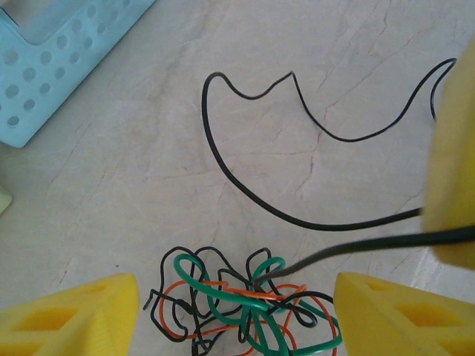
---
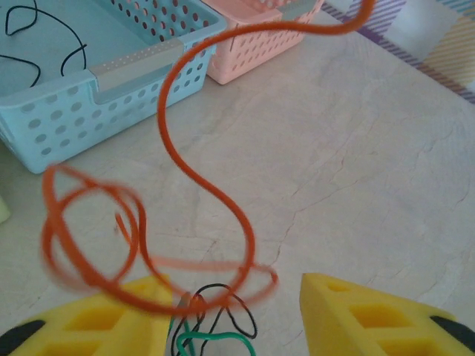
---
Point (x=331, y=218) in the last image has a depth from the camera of 274 mm.
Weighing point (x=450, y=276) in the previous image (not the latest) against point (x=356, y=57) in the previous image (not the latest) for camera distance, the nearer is point (x=450, y=276) in the previous image (not the latest).
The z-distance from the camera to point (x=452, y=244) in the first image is 37 mm.
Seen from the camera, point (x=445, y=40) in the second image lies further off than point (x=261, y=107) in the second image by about 166 mm.
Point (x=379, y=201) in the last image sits 301 mm from the camera.
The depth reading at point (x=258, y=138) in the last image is 311 mm.
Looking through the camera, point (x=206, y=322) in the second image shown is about 200 mm away.
